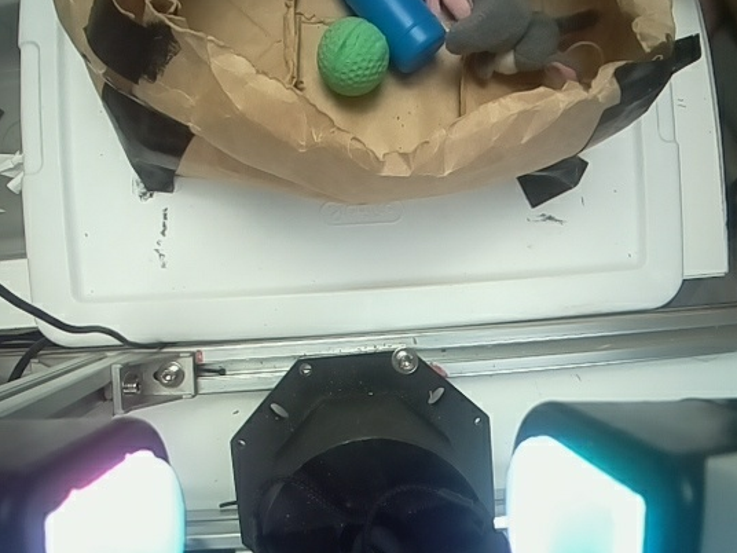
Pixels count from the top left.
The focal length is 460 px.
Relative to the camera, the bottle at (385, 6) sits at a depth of 253 millimetres.
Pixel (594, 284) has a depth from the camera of 279 millimetres.
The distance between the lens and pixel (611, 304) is 279 millimetres.
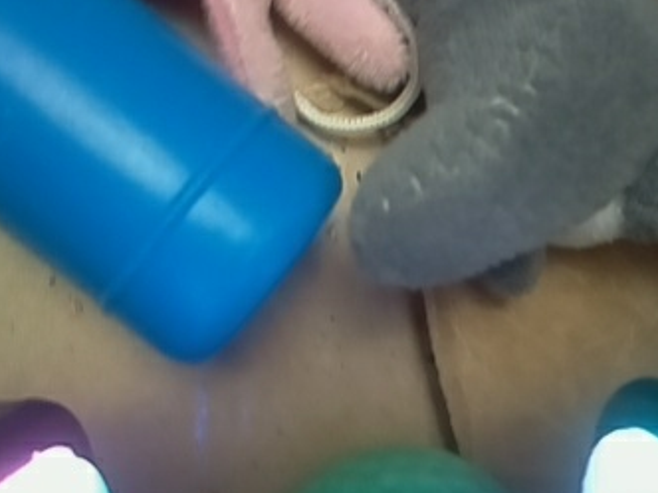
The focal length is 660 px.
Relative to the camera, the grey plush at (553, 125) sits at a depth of 68 millimetres.
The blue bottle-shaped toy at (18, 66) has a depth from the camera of 67 millimetres.
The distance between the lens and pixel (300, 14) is 94 millimetres.
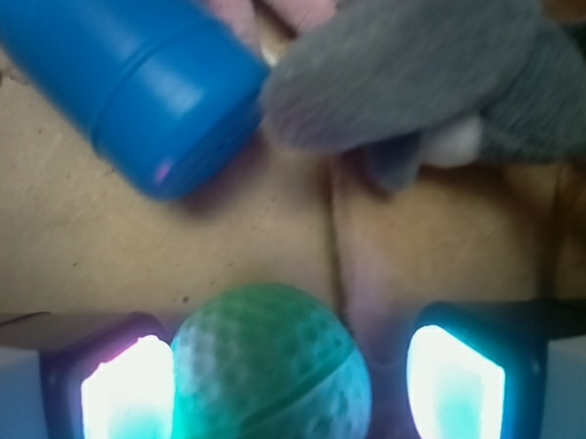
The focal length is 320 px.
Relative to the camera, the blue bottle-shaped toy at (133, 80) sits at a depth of 42 millimetres.
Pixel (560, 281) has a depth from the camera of 77 millimetres.
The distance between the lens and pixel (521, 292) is 84 millimetres.
